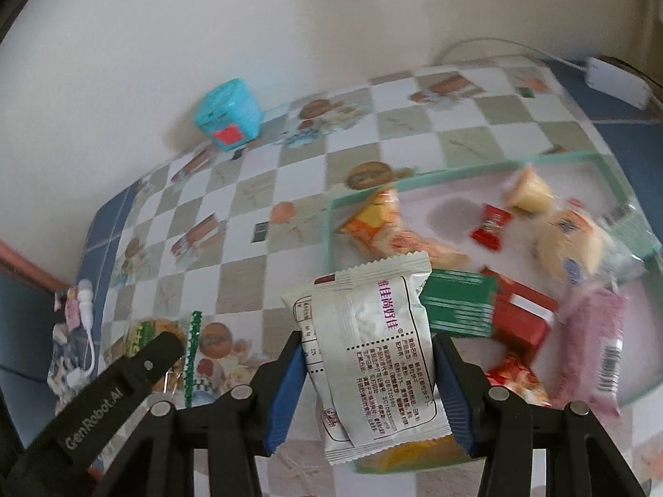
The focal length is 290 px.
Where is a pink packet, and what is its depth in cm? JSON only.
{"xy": [594, 344], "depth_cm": 14.4}
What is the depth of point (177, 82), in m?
0.328
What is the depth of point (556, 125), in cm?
26.8
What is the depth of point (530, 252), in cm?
22.2
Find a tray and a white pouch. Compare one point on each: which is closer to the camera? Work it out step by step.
Tray: at (472, 206), depth ~ 25.2 cm
White pouch: at (376, 349), depth ~ 10.4 cm
Depths: 10.4 < 25.2
Closer: white pouch
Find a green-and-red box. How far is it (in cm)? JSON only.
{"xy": [487, 311], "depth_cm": 17.0}
